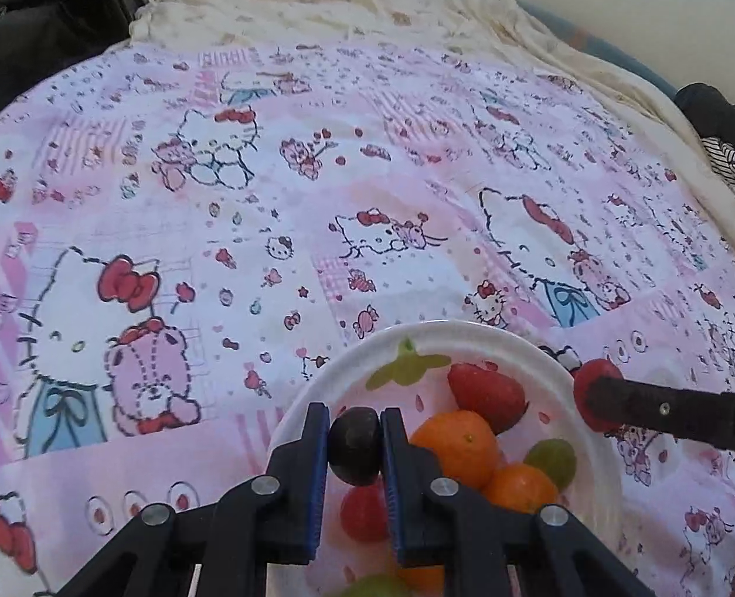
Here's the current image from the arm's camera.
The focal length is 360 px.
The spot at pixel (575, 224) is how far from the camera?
It's 0.294 m away.
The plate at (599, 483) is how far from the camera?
It's 0.159 m away.
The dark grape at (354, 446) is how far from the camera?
It's 0.104 m away.
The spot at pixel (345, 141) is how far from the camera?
It's 0.303 m away.
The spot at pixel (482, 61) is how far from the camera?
It's 0.663 m away.
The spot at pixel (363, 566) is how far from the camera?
It's 0.130 m away.
